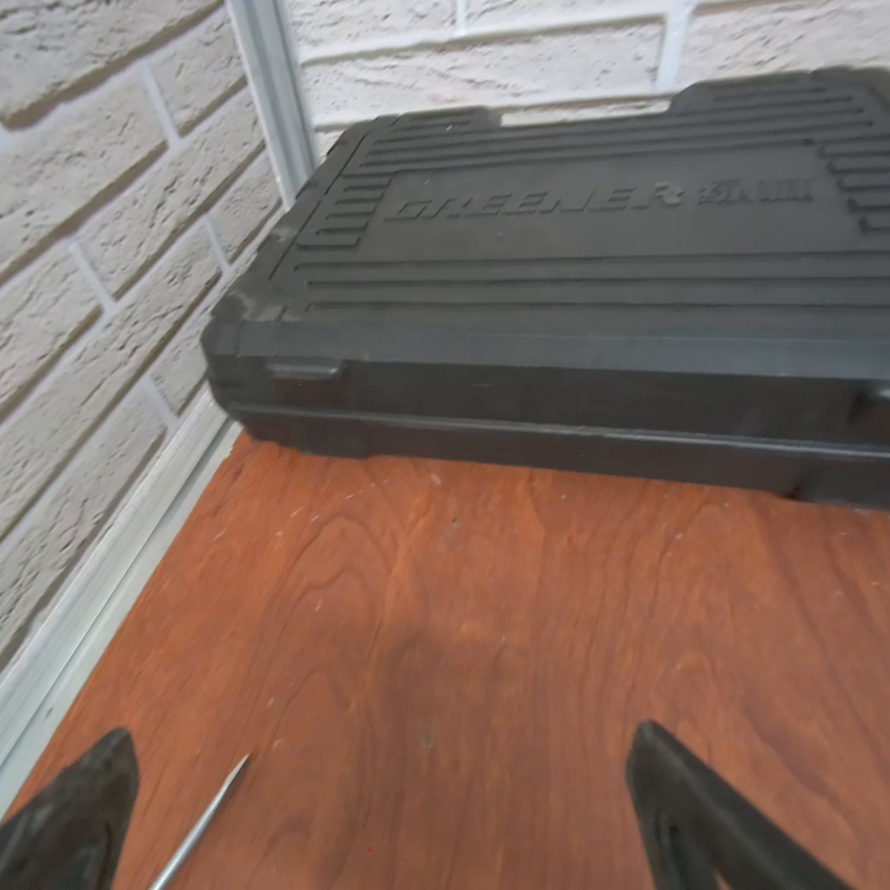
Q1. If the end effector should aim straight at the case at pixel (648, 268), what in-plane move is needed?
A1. 11.2 cm right and 5.9 cm up

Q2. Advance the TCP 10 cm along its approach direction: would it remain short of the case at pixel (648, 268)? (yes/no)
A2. yes

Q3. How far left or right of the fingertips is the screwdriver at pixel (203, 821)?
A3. 6.9 cm left

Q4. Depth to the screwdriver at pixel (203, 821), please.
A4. 18.4 cm

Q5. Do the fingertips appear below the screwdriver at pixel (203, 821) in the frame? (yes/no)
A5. no

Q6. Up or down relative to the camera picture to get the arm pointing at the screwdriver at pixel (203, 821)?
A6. down

